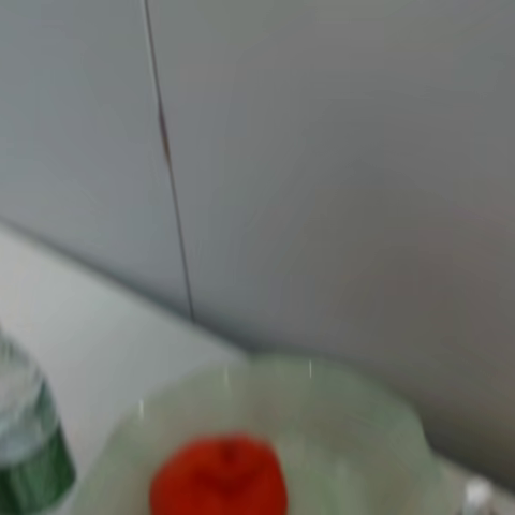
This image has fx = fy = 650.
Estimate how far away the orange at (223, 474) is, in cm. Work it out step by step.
Physical size ≈ 8.2 cm
Edges: (156, 474), (282, 474)
Size in the image = 282 - 156 = 126 px
Depth = focal length × physical size / size in the image = 650 × 8.2 / 126 = 42.3 cm
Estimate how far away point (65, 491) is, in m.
0.41
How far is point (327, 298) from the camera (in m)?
0.49
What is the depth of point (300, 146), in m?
0.44
